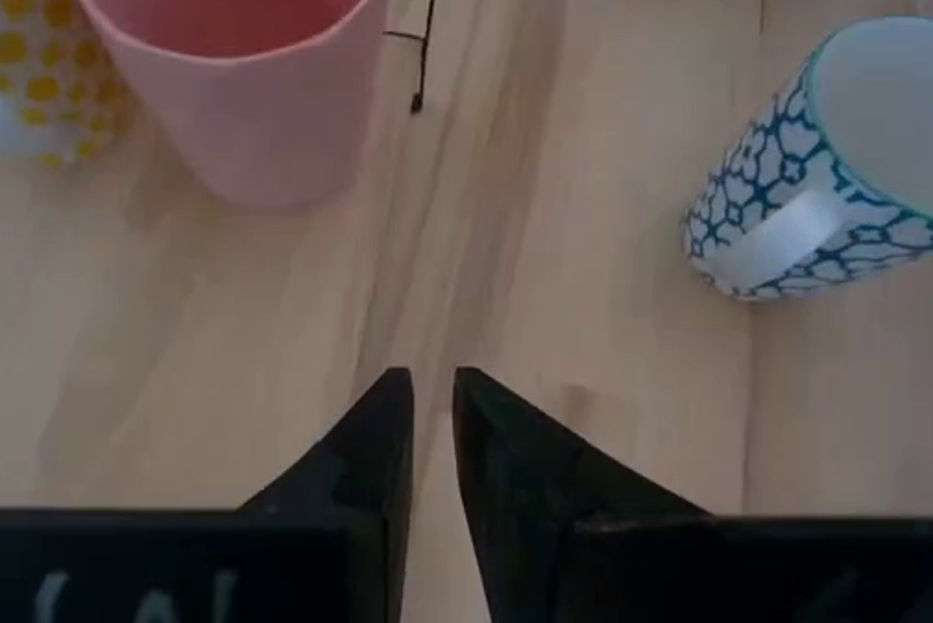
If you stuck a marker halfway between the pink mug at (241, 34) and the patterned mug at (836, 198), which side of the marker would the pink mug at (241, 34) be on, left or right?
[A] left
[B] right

A

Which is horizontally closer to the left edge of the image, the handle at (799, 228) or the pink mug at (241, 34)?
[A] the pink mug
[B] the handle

A

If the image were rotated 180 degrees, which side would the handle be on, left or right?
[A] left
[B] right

A

